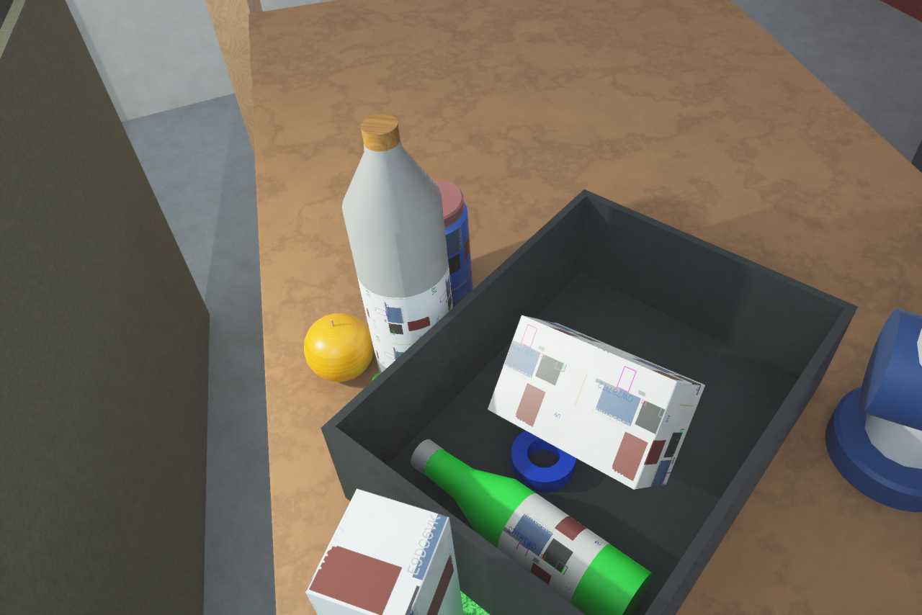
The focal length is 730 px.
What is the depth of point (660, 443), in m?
0.610
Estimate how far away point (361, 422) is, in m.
0.654
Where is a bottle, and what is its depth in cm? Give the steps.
Position in the image: (539, 536)
Opposite edges: (413, 452), (636, 605)
Span in the image = sqrt((636 - 413)^2 + (605 - 452)^2) = 270 px
Real span ≈ 23.4 cm
Depth = focal length * real span / span in the image = 730 * 23.4 / 270 = 63.3 cm
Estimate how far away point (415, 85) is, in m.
1.225
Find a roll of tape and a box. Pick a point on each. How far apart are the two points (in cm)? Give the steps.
Roll of tape: at (537, 474), depth ≈ 69.0 cm
Box: at (596, 402), depth ≈ 63.3 cm
Difference across the image ≈ 8.7 cm
Depth difference = 69.0 - 63.3 = 5.7 cm
Total distance = sqrt(difference across the image^2 + depth difference^2) = sqrt(8.7^2 + 5.7^2) = 10.4 cm
